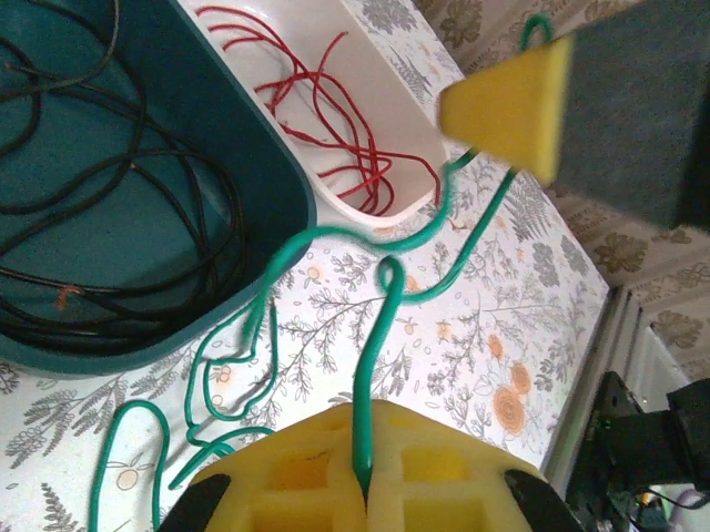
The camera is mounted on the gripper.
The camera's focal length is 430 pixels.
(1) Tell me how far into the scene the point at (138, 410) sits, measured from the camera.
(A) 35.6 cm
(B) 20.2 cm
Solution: (B)
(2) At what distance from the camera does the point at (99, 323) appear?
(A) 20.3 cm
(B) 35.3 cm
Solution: (A)
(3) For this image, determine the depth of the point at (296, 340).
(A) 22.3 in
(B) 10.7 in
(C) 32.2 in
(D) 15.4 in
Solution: (B)
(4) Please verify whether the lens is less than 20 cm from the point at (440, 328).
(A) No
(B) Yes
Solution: (A)
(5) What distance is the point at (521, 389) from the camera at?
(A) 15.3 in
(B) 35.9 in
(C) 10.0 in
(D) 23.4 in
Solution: (A)
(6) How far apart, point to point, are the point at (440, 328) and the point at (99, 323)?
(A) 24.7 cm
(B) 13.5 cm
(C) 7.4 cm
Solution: (A)
